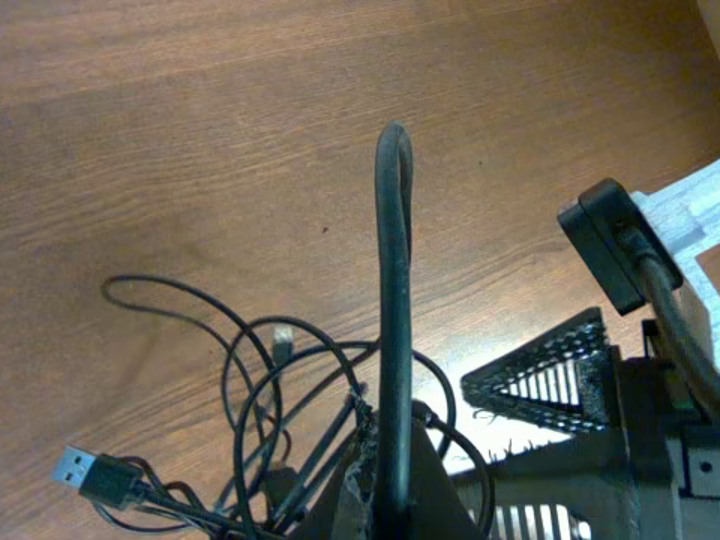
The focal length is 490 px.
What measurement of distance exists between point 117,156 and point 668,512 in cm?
40.8

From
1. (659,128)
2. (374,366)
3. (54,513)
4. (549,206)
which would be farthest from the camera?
(659,128)

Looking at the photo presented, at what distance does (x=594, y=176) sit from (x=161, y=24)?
1.557 ft

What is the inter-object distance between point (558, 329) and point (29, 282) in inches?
13.88

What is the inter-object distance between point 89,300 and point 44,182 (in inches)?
3.62

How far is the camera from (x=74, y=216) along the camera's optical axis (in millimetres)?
374

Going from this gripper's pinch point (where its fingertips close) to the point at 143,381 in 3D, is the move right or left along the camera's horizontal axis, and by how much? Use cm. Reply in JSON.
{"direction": "left", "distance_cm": 16.7}

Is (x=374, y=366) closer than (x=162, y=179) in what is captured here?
No

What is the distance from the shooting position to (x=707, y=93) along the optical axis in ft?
2.155

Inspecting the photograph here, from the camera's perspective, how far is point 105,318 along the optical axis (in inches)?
14.62

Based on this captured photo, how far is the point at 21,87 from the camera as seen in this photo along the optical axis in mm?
376

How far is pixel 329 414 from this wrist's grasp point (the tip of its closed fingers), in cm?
33.5

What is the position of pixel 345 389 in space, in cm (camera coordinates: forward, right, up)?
(42.4, -1.1, -10.3)

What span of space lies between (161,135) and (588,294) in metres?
0.456

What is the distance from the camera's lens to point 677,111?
2.059ft

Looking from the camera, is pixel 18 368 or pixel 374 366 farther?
pixel 374 366

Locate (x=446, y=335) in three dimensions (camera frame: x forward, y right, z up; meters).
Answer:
(0.463, 0.083, -0.063)

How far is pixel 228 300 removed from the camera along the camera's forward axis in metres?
0.402

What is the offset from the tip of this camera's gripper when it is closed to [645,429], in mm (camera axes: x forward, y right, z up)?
(31, 71, -10)

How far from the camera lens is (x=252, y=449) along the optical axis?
39.2 cm

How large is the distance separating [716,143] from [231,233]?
674 millimetres

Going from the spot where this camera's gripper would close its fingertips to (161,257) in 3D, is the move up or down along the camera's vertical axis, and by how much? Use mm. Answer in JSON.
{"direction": "up", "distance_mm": 44}

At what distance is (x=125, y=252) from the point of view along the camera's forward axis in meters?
0.382

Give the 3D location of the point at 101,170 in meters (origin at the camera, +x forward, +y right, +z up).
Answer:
(0.385, -0.195, 0.075)

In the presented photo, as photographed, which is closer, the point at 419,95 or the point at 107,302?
the point at 107,302

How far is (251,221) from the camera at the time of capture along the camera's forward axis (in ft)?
1.367

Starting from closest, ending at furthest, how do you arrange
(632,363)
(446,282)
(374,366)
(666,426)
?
1. (666,426)
2. (632,363)
3. (374,366)
4. (446,282)
